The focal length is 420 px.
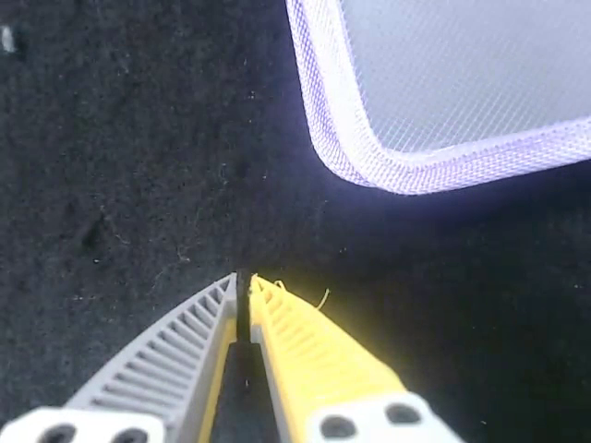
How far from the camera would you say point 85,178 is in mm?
141

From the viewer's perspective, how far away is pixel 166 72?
14.2cm

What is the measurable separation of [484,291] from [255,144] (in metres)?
0.087

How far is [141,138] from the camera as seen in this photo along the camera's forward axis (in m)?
0.141

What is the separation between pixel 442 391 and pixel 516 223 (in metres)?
0.058

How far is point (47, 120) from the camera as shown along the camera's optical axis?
0.469 feet

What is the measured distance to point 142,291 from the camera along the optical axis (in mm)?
138

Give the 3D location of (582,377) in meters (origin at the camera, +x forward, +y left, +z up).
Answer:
(0.131, -0.093, -0.051)

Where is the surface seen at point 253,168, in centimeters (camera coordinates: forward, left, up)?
(13.9, 1.0, 1.6)

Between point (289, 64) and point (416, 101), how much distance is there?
43 mm

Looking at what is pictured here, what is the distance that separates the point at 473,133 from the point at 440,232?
0.108ft

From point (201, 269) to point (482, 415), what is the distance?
0.325ft

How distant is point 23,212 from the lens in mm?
141

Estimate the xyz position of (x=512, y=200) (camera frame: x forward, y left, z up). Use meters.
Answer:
(0.135, -0.073, 0.005)

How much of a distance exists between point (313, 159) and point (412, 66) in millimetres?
44

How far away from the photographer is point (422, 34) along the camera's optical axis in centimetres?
13.8

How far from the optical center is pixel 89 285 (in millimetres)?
139

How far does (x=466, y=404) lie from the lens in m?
0.131
